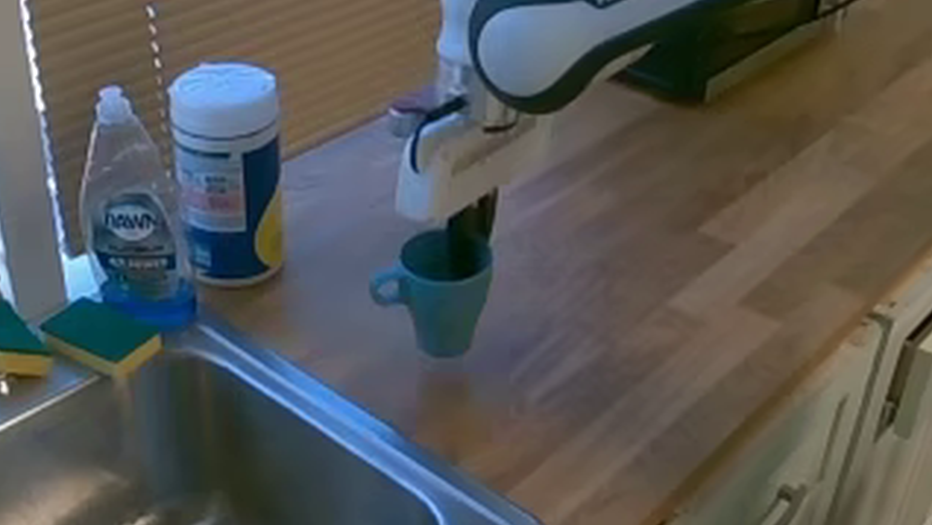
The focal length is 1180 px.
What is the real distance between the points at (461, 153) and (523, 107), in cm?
13.2
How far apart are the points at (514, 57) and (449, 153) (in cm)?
14.7
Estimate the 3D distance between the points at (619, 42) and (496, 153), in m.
0.240
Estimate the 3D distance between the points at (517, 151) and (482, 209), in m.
0.060
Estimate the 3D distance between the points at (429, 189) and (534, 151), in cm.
16.8
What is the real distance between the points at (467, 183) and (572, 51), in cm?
21.0
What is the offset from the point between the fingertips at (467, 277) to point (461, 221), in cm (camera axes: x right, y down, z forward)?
-1.1, -5.1, -4.5
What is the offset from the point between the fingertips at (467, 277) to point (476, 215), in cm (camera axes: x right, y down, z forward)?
0.2, -5.6, -4.7
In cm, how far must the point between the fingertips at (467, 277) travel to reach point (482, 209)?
7.5
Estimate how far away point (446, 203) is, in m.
0.966
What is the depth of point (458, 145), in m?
0.950
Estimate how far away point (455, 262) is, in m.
1.064
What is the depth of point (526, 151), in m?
1.050
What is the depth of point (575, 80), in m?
0.808
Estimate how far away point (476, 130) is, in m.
0.966
